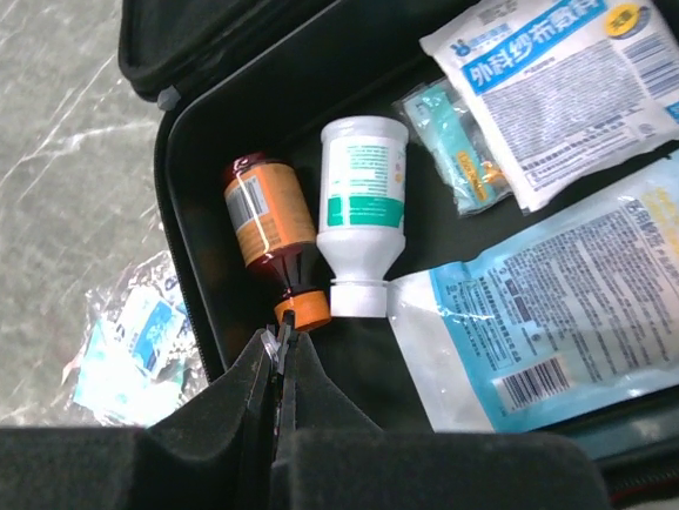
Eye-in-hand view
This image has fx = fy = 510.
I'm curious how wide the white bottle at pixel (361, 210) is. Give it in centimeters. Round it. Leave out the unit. 4
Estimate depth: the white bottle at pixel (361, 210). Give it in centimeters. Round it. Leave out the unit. 25
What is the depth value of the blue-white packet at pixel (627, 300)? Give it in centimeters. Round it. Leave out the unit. 22
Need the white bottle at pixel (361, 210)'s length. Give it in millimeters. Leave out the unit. 98
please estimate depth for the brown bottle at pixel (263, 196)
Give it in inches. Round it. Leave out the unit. 11
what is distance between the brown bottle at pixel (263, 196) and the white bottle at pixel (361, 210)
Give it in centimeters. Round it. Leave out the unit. 6
